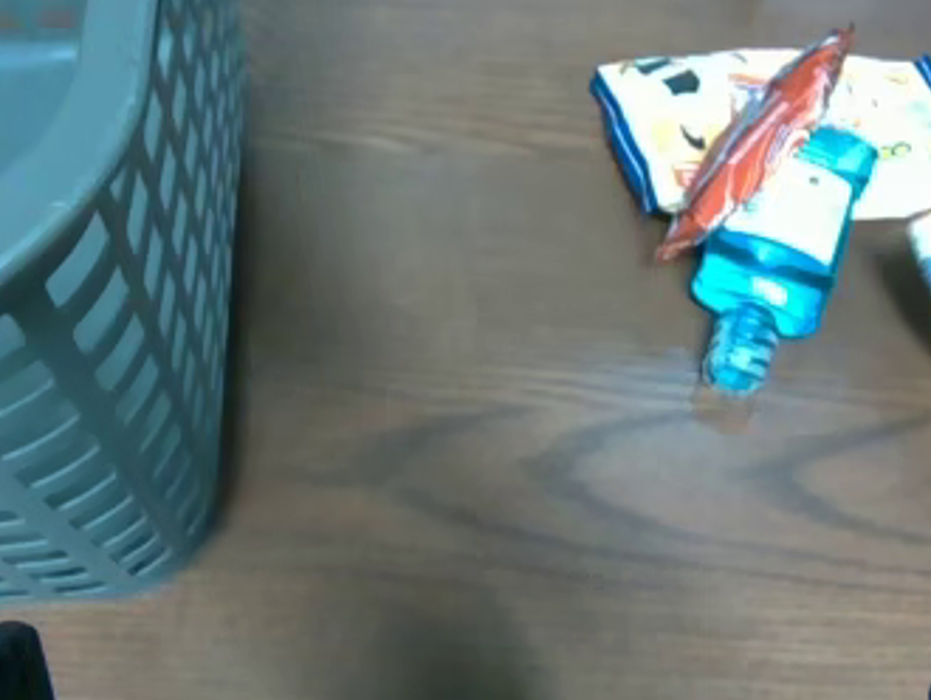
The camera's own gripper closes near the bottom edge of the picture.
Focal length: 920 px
- fingers to the bottle seen at (768, 269) forward along the gripper's pointing direction (cm): 37.6
- gripper lateral delta to the bottle seen at (768, 269) (cm; use signs: + is right): 14.8
